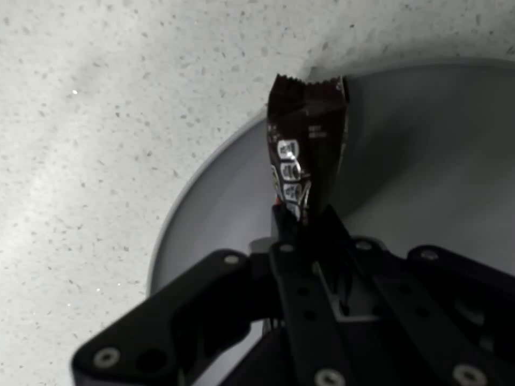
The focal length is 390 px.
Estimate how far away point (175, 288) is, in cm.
10.7
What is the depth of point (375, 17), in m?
0.163
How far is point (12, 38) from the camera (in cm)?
17.5
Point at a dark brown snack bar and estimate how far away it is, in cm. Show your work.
Location: (308, 105)
Endpoints: (302, 224), (309, 83)
Apparent span = √((309 − 302)² + (224 − 83)²) = 141 px
Actual span ≈ 5.2 cm
Depth = focal length × actual span ÷ apparent span = 390 × 5.2 ÷ 141 = 14.4 cm
